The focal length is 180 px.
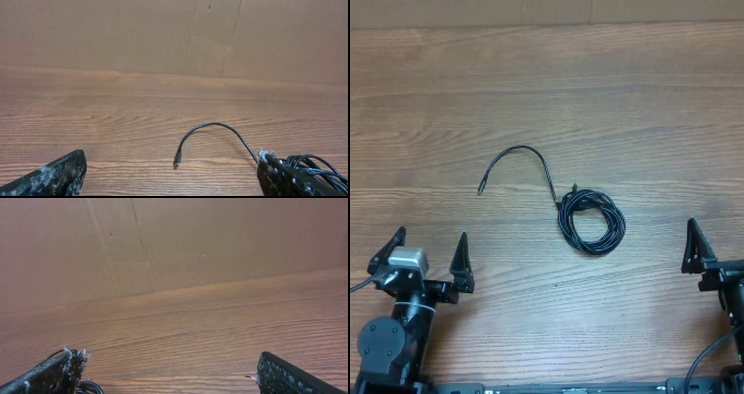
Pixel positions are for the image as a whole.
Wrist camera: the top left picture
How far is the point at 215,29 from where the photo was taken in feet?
1.90

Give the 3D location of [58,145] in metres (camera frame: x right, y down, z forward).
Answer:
(-0.198, 0.081, 0.298)

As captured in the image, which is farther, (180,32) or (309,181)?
(180,32)

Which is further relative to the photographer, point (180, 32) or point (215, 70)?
point (215, 70)

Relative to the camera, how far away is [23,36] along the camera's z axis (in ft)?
1.68

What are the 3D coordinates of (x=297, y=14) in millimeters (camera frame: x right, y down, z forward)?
(421, -286, 595)

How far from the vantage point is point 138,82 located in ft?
1.78

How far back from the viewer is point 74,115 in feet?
1.23

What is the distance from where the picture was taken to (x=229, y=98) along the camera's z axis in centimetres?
52.7

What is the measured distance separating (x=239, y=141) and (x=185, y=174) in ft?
0.49

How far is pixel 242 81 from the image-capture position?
0.66 m

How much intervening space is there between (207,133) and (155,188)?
0.541 feet

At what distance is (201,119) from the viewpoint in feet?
1.36

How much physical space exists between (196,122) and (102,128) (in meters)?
0.20

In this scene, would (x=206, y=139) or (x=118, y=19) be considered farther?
(x=118, y=19)

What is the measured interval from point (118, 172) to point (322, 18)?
2.620 feet

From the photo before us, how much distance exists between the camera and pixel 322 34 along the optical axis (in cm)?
64.3
